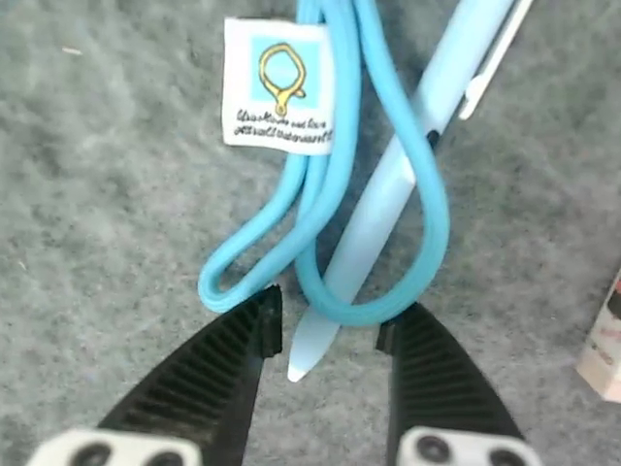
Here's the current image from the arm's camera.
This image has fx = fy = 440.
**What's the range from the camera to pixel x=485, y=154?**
~4.6 inches

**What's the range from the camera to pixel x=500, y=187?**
~4.7 inches

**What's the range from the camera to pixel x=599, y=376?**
~5.2 inches

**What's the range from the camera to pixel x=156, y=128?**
~4.5 inches

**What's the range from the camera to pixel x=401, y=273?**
~5.0 inches

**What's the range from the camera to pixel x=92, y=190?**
~4.7 inches

